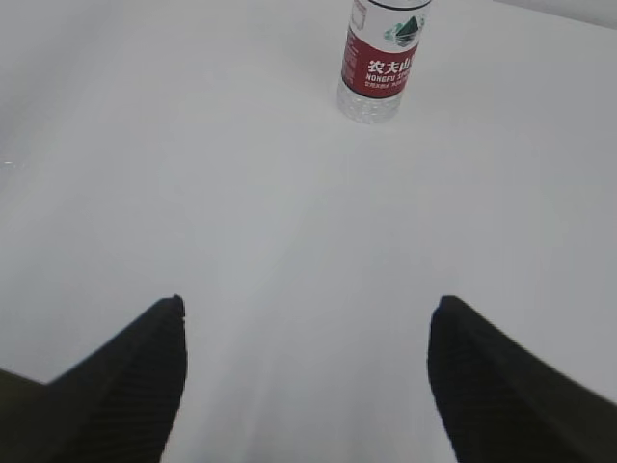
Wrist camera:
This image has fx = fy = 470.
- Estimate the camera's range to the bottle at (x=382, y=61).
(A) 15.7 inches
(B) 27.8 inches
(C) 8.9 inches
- A
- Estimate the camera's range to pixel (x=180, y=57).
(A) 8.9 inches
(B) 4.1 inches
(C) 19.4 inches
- C
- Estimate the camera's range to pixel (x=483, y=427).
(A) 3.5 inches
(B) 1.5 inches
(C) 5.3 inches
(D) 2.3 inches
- A
